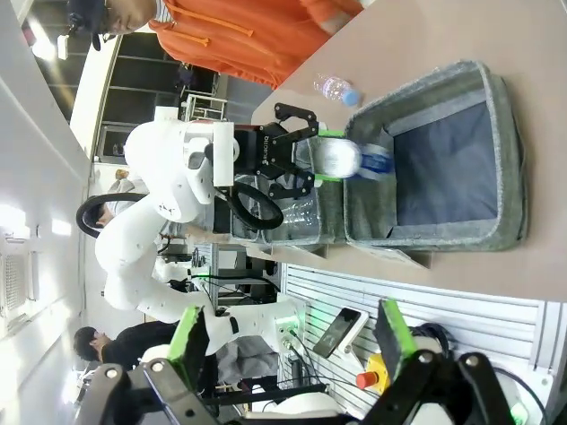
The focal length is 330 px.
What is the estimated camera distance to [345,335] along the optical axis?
2.520ft

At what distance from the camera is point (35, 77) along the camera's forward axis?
228.0 cm

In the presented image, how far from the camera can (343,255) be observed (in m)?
0.677

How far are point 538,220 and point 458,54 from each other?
0.280 meters

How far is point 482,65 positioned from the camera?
0.300 m

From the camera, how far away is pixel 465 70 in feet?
1.082

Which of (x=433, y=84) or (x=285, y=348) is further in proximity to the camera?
(x=285, y=348)

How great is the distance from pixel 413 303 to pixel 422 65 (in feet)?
1.599

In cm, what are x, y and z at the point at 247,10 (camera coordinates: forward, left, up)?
(80.7, 10.6, 58.6)

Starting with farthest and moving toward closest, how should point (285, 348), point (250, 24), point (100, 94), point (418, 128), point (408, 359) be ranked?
point (100, 94) → point (285, 348) → point (250, 24) → point (418, 128) → point (408, 359)

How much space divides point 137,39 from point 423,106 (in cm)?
680.2

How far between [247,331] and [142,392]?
40.25 inches

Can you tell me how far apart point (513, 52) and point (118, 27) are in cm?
99.6

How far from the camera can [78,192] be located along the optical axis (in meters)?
4.763

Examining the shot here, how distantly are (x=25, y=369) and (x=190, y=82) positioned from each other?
17.198 ft

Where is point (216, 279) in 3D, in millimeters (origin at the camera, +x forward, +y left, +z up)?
(2506, 533, -531)

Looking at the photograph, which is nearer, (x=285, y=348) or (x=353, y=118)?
(x=353, y=118)

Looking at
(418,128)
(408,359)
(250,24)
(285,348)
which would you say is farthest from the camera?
(285,348)

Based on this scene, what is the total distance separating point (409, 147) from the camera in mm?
510

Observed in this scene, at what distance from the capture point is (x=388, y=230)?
0.536 m

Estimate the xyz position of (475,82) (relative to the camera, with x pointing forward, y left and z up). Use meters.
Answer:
(0.360, -0.259, 0.178)

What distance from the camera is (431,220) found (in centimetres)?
46.0

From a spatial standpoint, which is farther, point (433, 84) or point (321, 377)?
point (321, 377)
